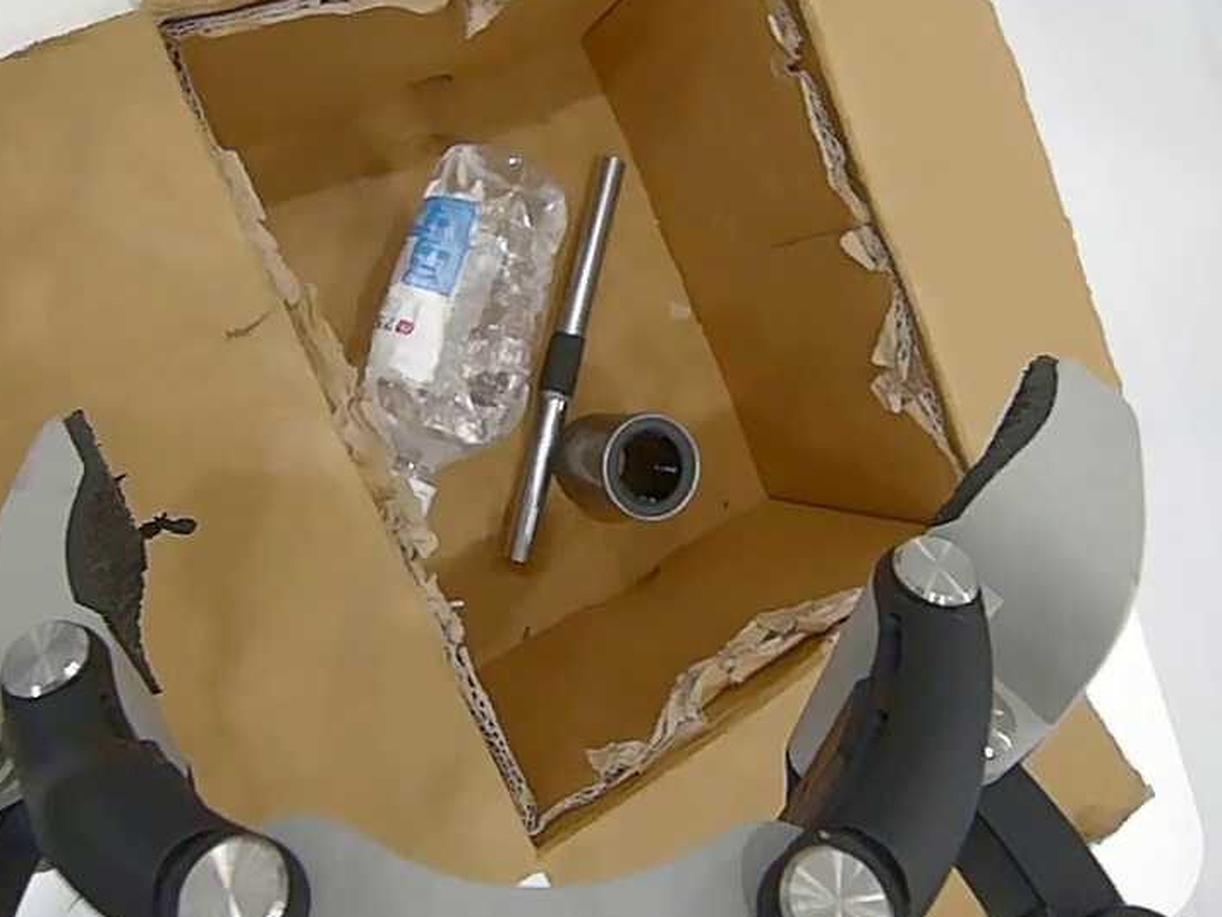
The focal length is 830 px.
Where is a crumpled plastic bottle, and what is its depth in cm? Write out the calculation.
Pixel: (462, 297)
Edges: (380, 310), (535, 349)
Size in the image = √((535 − 380)² + (349 − 310)²) = 160 px
Real size ≈ 8.0 cm
Depth = focal length × real size / size in the image = 830 × 8.0 / 160 = 41.5 cm
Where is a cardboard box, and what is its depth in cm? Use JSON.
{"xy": [702, 43], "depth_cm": 37.9}
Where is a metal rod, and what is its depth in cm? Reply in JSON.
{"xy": [568, 318], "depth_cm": 44.6}
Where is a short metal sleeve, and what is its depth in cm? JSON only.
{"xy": [629, 466], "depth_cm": 43.4}
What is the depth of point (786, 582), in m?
0.383
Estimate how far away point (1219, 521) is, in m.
1.567
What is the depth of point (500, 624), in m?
0.434
